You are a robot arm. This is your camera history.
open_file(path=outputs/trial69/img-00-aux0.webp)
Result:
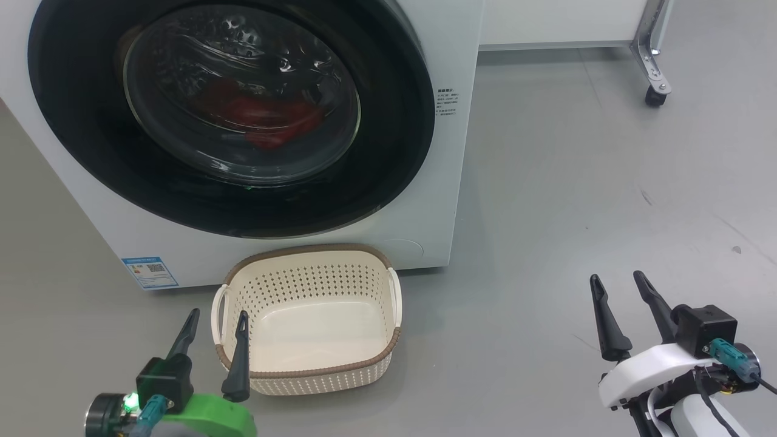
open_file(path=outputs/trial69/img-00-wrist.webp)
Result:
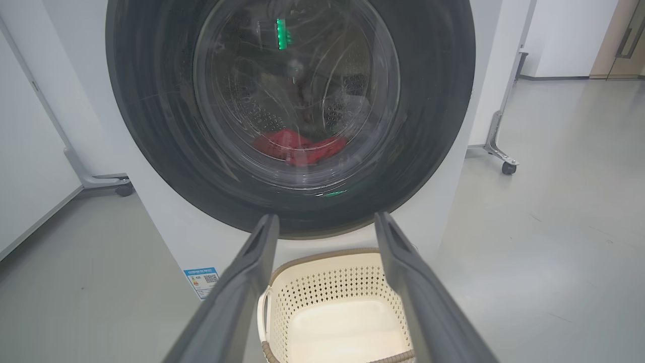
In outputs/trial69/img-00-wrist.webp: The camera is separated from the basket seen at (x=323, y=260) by 532 millimeters.
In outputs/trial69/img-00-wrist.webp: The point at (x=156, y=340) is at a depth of 446 millimeters.
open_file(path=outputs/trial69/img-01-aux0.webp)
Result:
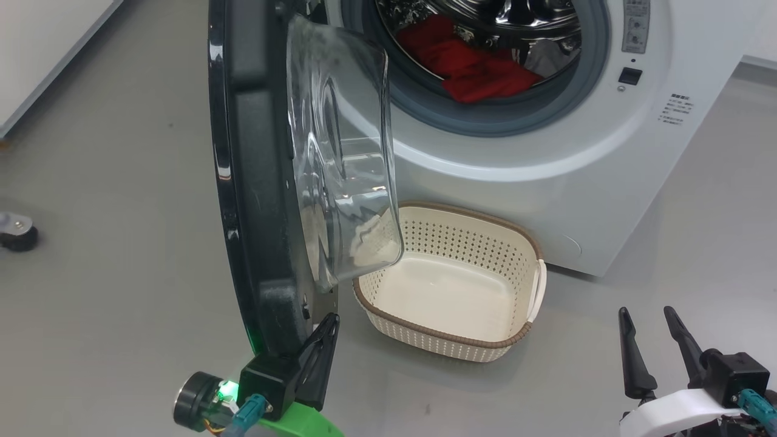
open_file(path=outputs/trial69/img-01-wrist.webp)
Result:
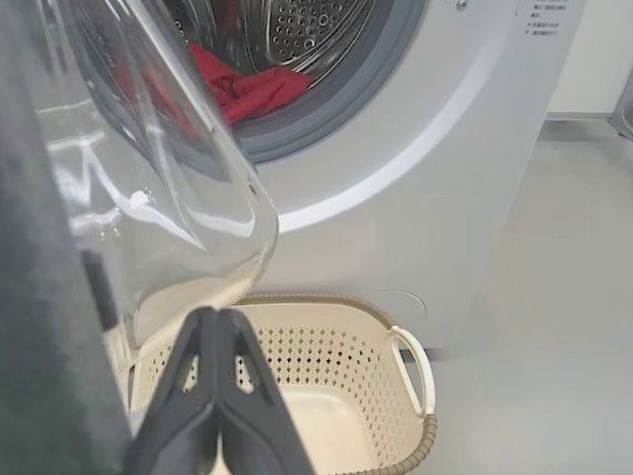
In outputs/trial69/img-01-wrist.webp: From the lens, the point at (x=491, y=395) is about 740 millimeters away.
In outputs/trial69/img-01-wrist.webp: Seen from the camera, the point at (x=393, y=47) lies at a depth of 475 millimeters.
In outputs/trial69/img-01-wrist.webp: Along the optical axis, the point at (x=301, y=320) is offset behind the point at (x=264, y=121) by 116 millimeters.
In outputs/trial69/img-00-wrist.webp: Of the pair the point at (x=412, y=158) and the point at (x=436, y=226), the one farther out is the point at (x=436, y=226).
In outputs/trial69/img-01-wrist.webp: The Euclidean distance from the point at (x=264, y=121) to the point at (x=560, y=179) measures 940 millimeters.
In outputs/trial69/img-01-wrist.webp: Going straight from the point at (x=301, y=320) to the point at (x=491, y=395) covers 295 millimeters.
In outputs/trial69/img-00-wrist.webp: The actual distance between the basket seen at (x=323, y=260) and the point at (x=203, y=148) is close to 323 millimeters.
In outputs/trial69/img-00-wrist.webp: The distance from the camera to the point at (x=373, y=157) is 417 millimeters.
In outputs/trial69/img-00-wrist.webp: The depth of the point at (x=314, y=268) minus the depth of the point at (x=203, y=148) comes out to 157 millimeters.
